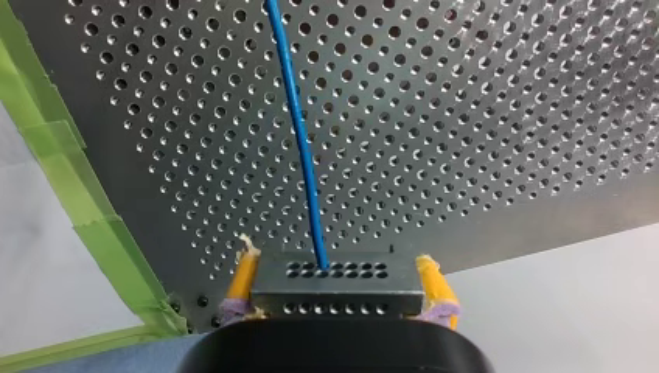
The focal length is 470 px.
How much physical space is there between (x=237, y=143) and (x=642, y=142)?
33.4cm

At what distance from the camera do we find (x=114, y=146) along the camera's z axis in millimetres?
368

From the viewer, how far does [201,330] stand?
480 mm

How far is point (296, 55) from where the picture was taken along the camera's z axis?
33.8 cm

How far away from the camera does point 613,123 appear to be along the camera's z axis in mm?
384

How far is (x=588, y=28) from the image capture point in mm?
339

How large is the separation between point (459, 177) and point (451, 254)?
0.083 m

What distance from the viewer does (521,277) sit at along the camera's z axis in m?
0.465

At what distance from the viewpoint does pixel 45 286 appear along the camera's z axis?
1.453ft

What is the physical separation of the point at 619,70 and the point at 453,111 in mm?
127

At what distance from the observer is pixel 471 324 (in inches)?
19.60

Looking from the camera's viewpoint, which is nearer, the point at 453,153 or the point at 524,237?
the point at 453,153

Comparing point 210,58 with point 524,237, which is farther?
point 524,237

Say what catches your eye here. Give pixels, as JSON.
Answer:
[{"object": "grey perforated connector block", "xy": [334, 282]}, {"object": "blue cable", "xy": [300, 132]}]

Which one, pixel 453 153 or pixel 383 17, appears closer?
pixel 383 17

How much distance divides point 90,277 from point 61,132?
14.8 cm

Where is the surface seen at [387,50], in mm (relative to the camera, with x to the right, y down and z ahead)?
(41, -109, 342)

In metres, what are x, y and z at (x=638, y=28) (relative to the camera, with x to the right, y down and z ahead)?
(0.223, -0.124, 0.340)
